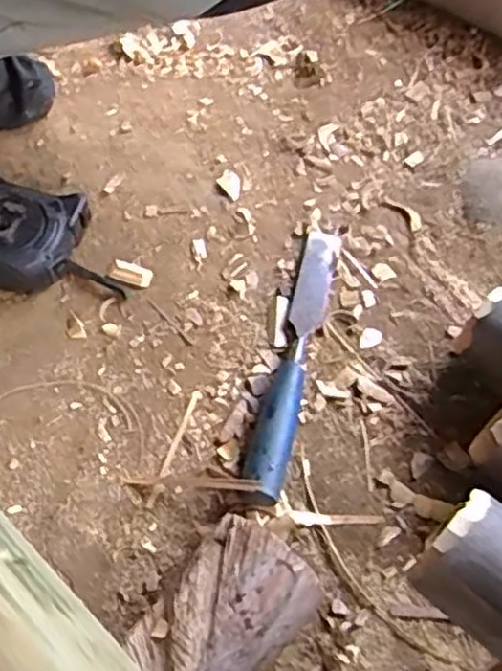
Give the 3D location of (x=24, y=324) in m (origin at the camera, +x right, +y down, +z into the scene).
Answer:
(-0.168, -0.007, 0.512)

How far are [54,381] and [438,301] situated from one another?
0.290m

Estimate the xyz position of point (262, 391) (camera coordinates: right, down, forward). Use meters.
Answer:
(0.007, 0.039, 0.496)

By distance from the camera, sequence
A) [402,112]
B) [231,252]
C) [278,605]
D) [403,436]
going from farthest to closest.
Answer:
1. [402,112]
2. [231,252]
3. [403,436]
4. [278,605]

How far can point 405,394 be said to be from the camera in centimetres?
50.5

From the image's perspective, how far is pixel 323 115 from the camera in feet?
2.077

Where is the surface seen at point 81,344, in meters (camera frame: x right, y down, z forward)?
(-0.123, 0.007, 0.505)

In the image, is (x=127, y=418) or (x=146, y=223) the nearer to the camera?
(x=127, y=418)

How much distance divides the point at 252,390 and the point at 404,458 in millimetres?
112

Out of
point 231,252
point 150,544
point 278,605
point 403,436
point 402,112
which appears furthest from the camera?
point 402,112

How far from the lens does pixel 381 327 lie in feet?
1.746

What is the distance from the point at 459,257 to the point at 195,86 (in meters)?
0.277

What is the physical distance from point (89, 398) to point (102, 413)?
1.5 centimetres

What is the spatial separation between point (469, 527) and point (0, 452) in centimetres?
29.7

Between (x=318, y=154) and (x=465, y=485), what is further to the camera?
(x=318, y=154)

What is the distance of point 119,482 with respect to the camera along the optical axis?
45.4 centimetres

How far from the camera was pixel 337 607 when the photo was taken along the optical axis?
431mm

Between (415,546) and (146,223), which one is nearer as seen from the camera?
(415,546)

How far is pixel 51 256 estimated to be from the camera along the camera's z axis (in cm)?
50.6

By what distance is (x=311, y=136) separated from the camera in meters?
0.616

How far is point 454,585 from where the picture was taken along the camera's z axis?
0.321 metres

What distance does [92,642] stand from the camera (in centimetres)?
31.6

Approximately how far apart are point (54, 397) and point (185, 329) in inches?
4.16
